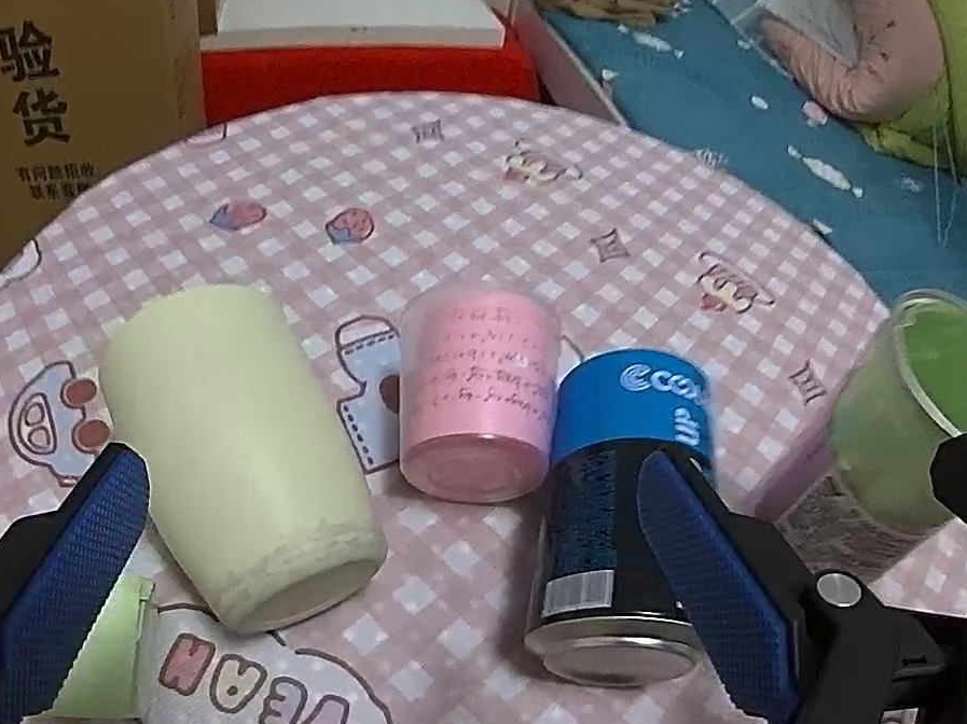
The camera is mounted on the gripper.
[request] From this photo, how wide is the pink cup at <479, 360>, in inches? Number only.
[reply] 2.3
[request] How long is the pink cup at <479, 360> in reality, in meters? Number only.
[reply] 0.086
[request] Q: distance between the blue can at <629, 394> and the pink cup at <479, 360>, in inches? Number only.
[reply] 2.2
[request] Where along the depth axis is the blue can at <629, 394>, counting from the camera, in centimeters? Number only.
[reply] 22.2
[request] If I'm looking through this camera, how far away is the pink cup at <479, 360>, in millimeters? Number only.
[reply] 238
